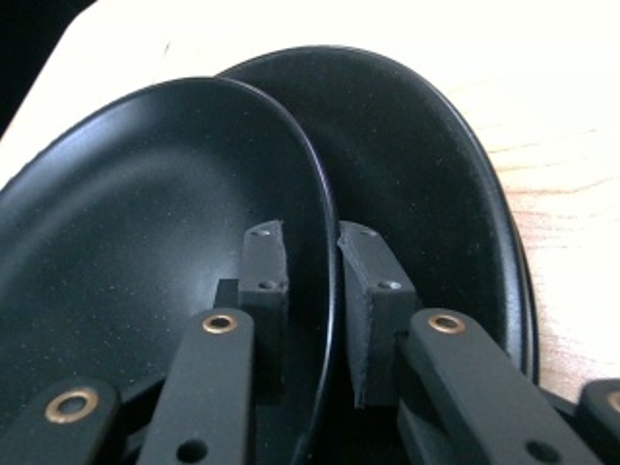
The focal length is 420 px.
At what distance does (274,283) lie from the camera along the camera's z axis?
0.08 meters

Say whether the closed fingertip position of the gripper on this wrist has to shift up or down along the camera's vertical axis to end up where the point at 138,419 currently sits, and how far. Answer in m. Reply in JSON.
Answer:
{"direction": "down", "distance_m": 0.021}

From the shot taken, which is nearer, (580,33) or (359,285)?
(359,285)

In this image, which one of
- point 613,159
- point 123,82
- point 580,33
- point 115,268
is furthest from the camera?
point 123,82

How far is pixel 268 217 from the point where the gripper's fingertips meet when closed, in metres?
0.03

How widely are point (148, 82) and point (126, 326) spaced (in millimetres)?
234

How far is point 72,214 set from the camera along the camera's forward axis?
198 mm

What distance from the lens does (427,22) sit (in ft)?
0.62

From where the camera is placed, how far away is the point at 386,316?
75mm

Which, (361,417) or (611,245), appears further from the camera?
(611,245)

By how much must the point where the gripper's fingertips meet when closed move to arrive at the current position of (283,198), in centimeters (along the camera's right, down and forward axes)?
(-0.7, -1.7, 1.3)

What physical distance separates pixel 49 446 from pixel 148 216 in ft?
0.48

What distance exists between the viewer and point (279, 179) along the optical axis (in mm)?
130

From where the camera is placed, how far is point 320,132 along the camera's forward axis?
14.6 cm

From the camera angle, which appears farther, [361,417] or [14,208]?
[14,208]

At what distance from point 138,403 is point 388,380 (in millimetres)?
42

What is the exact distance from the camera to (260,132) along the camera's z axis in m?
0.14

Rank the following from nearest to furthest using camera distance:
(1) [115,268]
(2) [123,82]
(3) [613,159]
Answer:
1. (3) [613,159]
2. (1) [115,268]
3. (2) [123,82]

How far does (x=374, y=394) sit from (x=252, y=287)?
0.03 metres

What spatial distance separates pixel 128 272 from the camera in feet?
0.57

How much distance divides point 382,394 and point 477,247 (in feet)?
0.11

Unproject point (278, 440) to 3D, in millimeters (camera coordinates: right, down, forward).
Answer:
(-7, 44, 89)

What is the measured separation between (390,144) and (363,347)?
60mm

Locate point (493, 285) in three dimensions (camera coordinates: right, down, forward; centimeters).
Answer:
(3.5, 1.0, 8.4)

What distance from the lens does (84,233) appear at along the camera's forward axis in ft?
0.63

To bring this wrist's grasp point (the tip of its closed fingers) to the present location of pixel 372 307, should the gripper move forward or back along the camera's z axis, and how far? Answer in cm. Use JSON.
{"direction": "back", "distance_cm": 3.8}

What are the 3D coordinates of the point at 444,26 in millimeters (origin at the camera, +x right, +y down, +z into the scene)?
(56, -87, 182)
